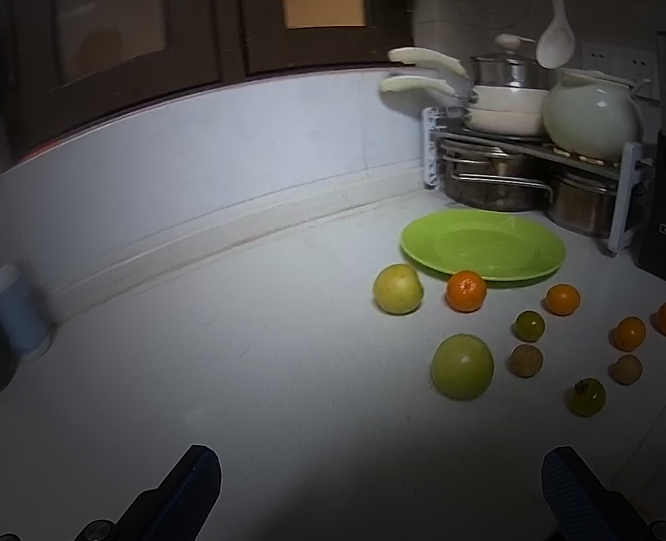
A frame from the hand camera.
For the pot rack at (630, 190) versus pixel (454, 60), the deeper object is pixel (454, 60).
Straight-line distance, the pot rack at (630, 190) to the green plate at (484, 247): nine inches.
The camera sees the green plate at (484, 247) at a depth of twenty inches.
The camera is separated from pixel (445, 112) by twenty-seven inches.
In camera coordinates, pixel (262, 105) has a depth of twenty-two inches.
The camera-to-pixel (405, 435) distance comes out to ten inches.
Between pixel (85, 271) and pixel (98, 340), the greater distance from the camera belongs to pixel (85, 271).
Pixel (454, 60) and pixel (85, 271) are twenty-six inches apart.
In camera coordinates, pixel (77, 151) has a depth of eighteen inches.
